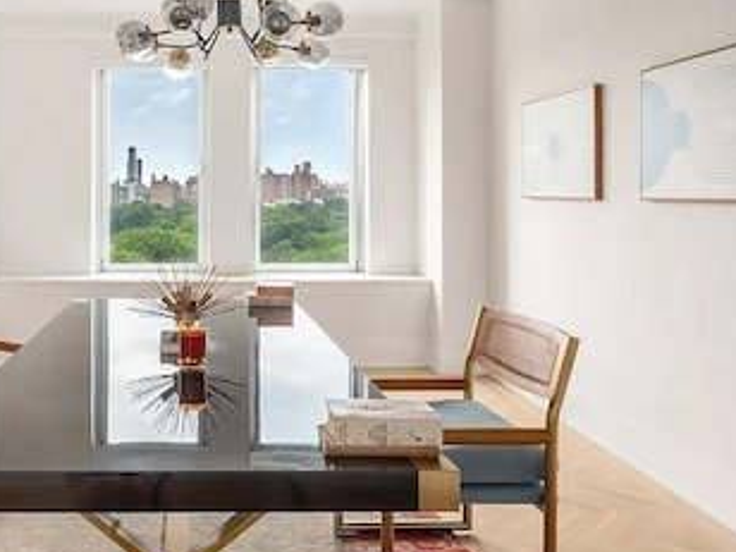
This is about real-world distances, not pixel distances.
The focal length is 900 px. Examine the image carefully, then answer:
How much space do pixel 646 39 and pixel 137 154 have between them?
157 inches

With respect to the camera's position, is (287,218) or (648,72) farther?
(287,218)

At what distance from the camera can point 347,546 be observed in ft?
10.4

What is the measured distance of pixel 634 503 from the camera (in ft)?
12.7

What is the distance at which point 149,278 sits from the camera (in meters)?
6.63

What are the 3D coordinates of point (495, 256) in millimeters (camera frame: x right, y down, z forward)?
(834, -133, 6284)

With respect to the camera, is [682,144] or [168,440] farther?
[682,144]

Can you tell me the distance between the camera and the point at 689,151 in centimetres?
386

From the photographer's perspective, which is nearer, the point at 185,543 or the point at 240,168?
the point at 185,543

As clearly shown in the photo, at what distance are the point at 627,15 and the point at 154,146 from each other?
376 cm

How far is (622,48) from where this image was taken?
4451 mm

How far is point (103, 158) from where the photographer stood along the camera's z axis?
6.78 meters

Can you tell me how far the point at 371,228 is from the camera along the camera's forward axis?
7.06 meters

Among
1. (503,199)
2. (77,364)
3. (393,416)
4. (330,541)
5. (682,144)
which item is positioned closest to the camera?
(393,416)

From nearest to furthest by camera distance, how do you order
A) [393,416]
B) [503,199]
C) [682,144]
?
[393,416], [682,144], [503,199]

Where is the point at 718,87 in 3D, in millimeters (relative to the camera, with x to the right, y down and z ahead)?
(1296, -717, 3649)

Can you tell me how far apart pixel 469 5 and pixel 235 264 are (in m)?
2.48

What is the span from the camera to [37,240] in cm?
658

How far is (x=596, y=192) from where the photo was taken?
4.73 m

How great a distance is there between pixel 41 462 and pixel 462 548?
2075mm

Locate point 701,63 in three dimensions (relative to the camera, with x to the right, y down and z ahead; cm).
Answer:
(127, -83, 374)

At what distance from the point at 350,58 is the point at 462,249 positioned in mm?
1760

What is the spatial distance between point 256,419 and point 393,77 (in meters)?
5.51
